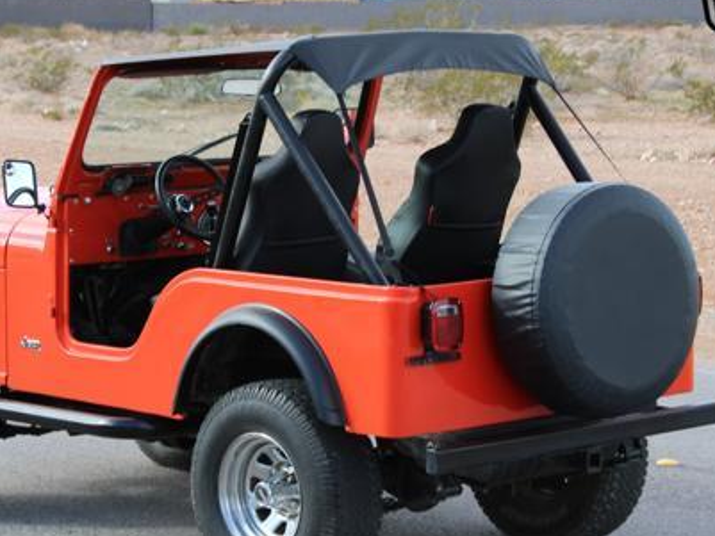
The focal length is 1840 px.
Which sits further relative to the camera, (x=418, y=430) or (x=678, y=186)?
(x=678, y=186)

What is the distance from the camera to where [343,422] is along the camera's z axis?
6.08 m

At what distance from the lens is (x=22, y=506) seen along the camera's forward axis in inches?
312

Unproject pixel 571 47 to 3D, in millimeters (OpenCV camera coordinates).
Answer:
(6031, -6237, 52169)

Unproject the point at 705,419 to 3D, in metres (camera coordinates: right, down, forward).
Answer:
(1.28, 0.56, 6.85)

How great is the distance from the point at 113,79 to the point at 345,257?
1.27 meters

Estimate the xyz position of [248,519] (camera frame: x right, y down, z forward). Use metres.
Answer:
(-0.39, 0.90, 6.55)

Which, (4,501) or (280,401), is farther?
(4,501)

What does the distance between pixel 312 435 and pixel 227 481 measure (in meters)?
0.53

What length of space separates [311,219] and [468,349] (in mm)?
838

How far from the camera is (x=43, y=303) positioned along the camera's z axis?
7249mm

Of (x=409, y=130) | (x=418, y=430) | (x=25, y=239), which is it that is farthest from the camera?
(x=409, y=130)

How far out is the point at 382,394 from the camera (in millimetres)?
5972

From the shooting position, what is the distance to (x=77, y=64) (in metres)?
49.1

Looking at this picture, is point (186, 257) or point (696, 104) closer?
point (186, 257)

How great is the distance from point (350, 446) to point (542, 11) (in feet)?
187

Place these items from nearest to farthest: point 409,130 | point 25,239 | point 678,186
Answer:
point 25,239 → point 678,186 → point 409,130

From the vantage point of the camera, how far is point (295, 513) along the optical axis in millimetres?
6398

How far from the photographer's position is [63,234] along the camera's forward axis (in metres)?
7.28

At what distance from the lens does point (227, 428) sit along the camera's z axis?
6.47 meters

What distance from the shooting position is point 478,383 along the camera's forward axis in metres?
6.26

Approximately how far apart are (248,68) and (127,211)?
815 mm

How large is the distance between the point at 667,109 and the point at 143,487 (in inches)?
1135
